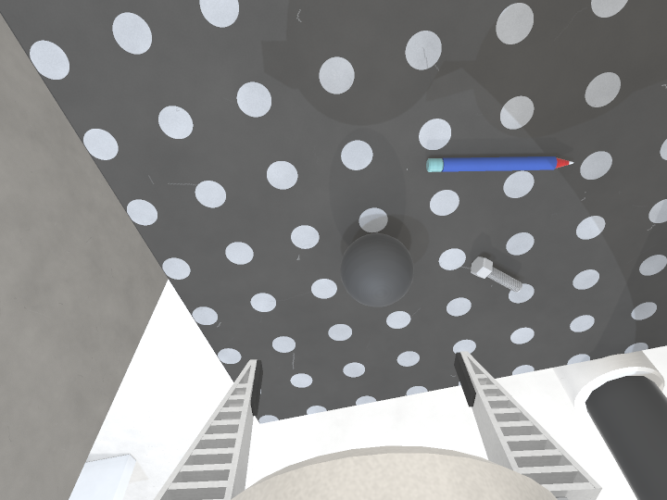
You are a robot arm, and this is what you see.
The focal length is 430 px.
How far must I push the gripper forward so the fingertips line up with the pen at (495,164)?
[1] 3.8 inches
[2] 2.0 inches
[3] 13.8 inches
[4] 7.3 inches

[4]

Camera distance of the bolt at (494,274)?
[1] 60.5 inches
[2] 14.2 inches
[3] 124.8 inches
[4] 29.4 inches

[2]

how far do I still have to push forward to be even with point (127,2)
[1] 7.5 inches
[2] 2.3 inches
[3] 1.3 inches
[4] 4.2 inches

[1]

